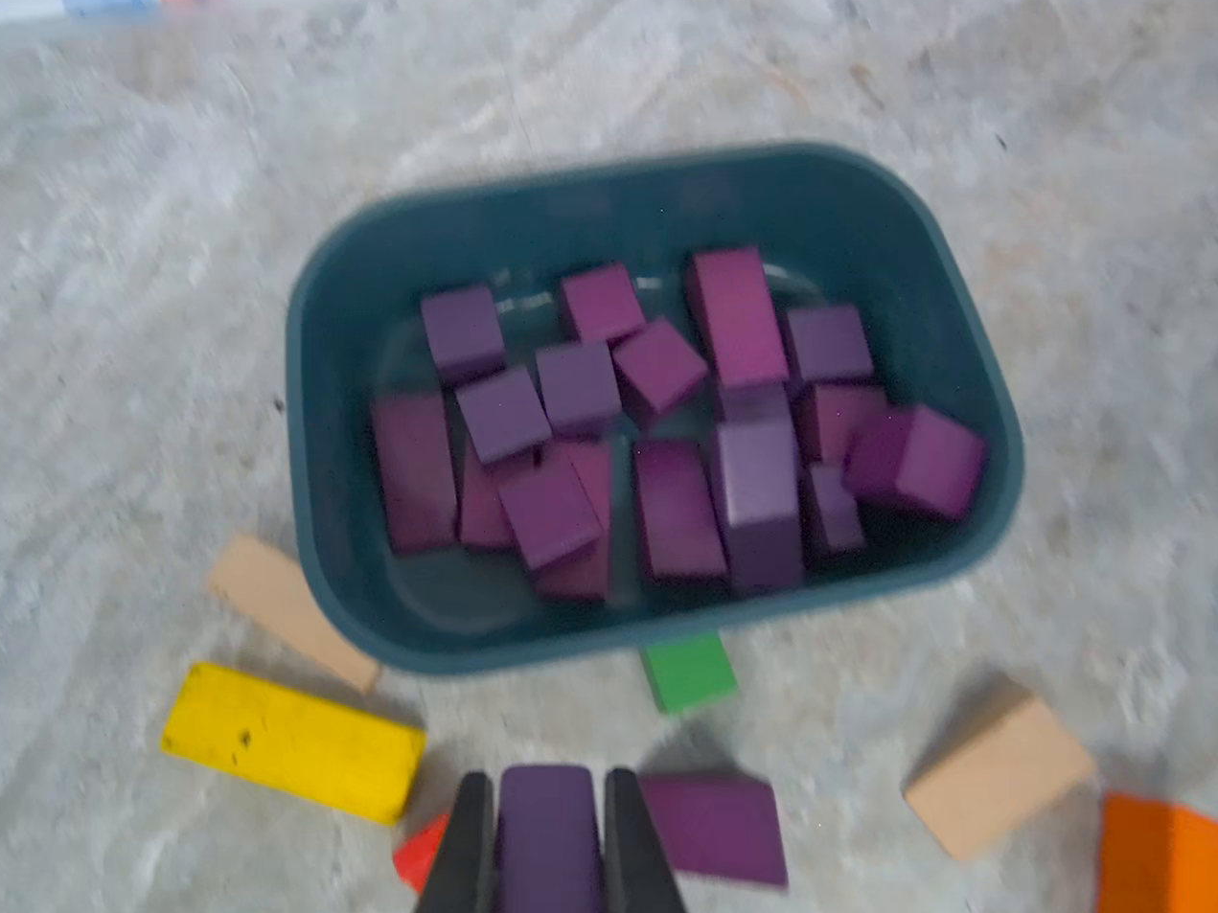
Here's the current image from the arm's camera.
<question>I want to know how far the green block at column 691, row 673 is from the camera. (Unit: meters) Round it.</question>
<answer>Approximately 0.24 m.</answer>
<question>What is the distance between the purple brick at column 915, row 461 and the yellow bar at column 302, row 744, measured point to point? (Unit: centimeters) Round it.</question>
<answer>Somewhere around 23 cm.</answer>
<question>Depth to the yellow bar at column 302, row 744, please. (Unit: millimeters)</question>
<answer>Looks like 228 mm.</answer>
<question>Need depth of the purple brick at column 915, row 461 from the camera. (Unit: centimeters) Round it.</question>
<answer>Roughly 22 cm from the viewpoint.</answer>
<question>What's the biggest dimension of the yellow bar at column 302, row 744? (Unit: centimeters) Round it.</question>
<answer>9 cm end to end.</answer>
